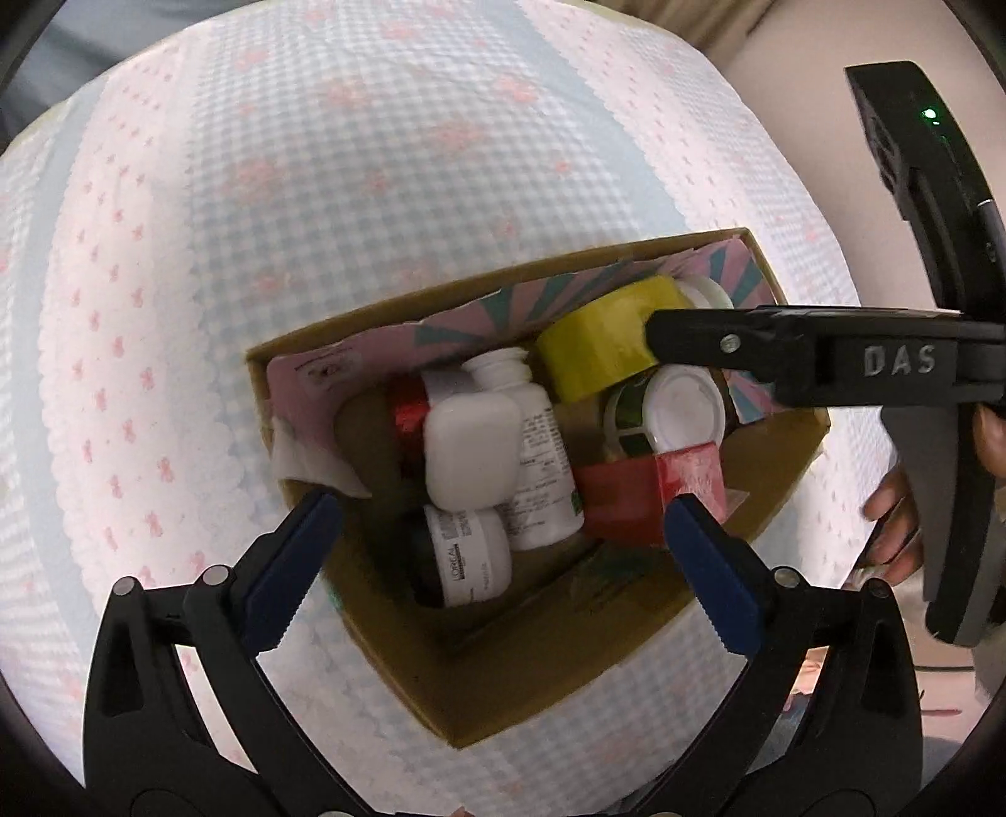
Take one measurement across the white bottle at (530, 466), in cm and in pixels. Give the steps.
Real size: about 10.1 cm
Edges: (498, 349), (551, 543)
Size in the image = sqrt((551 - 498)^2 + (543 - 349)^2) = 201 px
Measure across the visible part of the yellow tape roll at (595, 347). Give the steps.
Real size: about 4.3 cm
Edges: (599, 298), (636, 373)
Size in the image = sqrt((636 - 599)^2 + (373 - 298)^2) = 84 px
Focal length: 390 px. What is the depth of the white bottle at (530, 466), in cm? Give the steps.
Depth = focal length * real size / size in the image = 390 * 10.1 / 201 = 19.6 cm
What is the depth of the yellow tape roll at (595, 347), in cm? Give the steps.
Depth = focal length * real size / size in the image = 390 * 4.3 / 84 = 20.0 cm
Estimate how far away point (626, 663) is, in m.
0.206
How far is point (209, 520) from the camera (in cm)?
16.0
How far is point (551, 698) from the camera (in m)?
0.115
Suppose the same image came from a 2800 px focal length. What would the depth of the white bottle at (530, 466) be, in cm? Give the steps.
Depth = focal length * real size / size in the image = 2800 * 10.1 / 201 = 140.7 cm
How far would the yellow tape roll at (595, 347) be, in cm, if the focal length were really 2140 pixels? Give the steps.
Depth = focal length * real size / size in the image = 2140 * 4.3 / 84 = 109.5 cm
